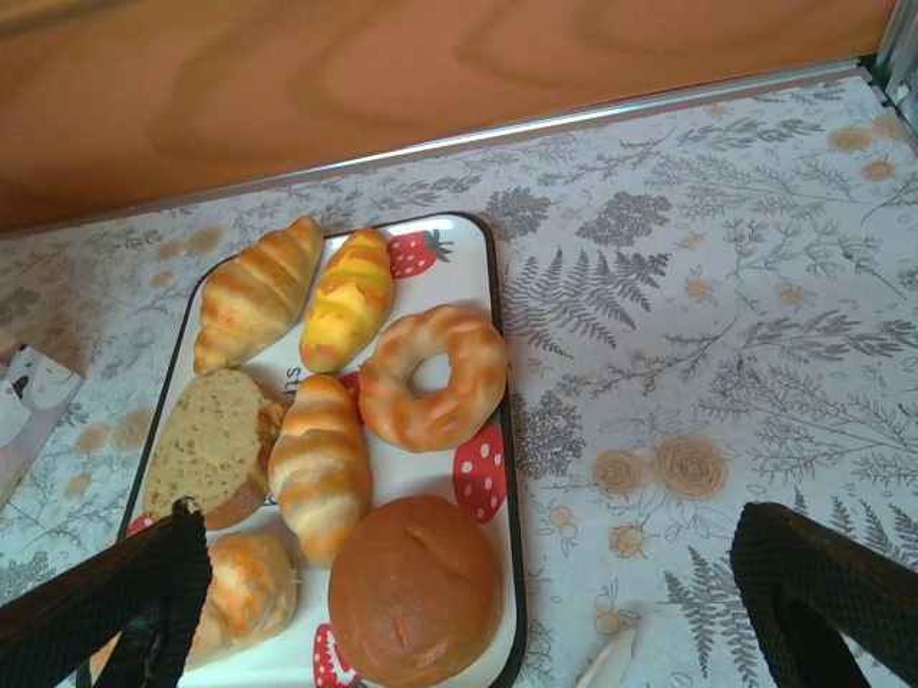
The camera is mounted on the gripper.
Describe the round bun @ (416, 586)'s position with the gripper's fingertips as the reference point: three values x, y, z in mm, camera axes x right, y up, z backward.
(-23, -82, -172)

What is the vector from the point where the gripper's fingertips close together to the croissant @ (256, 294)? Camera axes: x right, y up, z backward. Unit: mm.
(-155, 73, -319)

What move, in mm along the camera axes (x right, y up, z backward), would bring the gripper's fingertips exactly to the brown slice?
(-167, -28, -283)

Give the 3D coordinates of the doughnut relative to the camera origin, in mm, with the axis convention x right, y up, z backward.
(-10, -42, -339)

